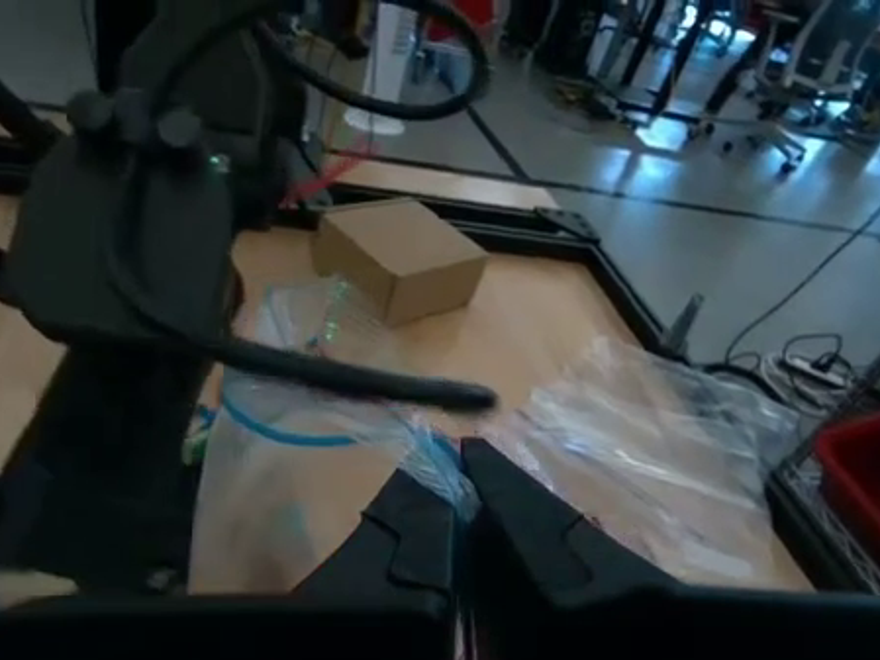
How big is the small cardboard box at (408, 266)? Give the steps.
Real size ≈ 13.7 cm
Endpoints: (332, 210), (461, 305)
Size in the image = √((461 − 332)² + (305 − 210)²) = 160 px
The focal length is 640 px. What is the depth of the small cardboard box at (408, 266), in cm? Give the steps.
Distance from the camera = focal length × real size / size in the image = 640 × 13.7 / 160 = 54.8 cm
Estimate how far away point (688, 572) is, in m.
0.39
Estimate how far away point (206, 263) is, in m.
0.19
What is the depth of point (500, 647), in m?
0.07
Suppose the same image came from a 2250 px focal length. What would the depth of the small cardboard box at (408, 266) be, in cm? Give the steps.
Distance from the camera = focal length × real size / size in the image = 2250 × 13.7 / 160 = 192.7 cm
